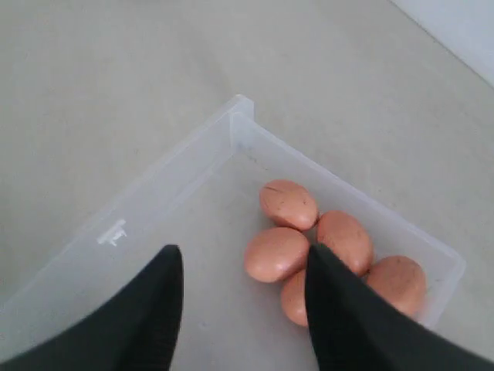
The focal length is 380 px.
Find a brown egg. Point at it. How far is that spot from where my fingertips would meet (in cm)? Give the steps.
Where the fingertips would meet: pixel (243, 270), depth ≈ 12.0 cm
Brown egg: pixel (287, 202), depth ≈ 33.7 cm
Ahead = object depth − fingertip depth = 33.7 − 12.0 = 21.7 cm
Right of the fingertips ≈ 3.8 cm
Down from the fingertips ≈ -0.2 cm
Distance = √(ahead² + right² + down²) = √(21.7² + 3.8² + (-0.2)²) = 22.0 cm
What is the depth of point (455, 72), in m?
0.496
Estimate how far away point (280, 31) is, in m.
0.566
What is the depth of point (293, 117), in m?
0.460
